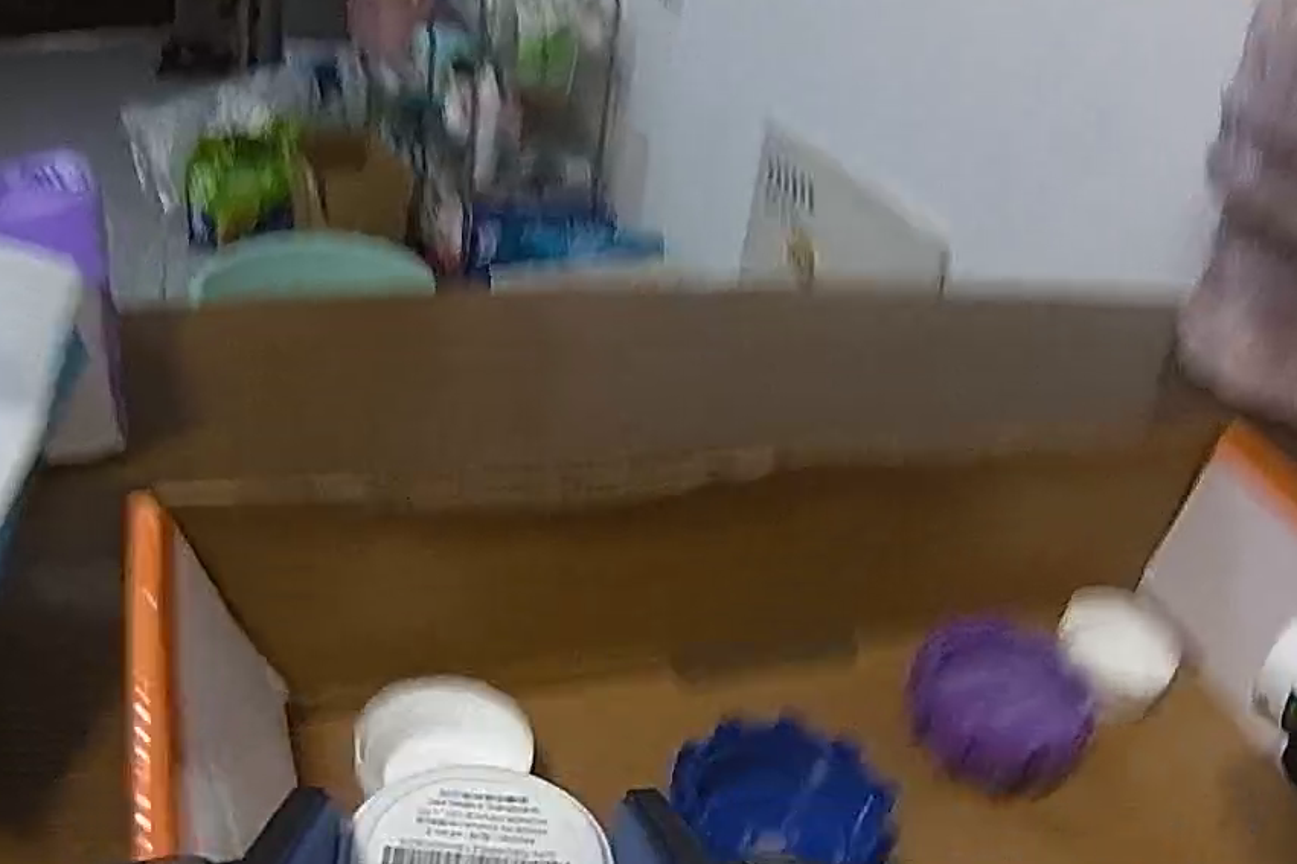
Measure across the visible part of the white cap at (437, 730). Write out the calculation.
Real size ≈ 4.1 cm
Edges: (353, 743), (528, 718)
Apparent size = √((528 - 353)² + (743 - 718)²) = 177 px
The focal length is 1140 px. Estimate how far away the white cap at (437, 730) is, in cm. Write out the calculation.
Distance from the camera = focal length × real size / apparent size = 1140 × 4.1 / 177 = 26.4 cm
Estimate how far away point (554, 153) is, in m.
1.978
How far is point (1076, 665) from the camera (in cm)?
30.4
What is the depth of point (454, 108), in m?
1.992
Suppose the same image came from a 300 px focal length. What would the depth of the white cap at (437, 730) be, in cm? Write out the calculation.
Distance from the camera = focal length × real size / apparent size = 300 × 4.1 / 177 = 6.9 cm
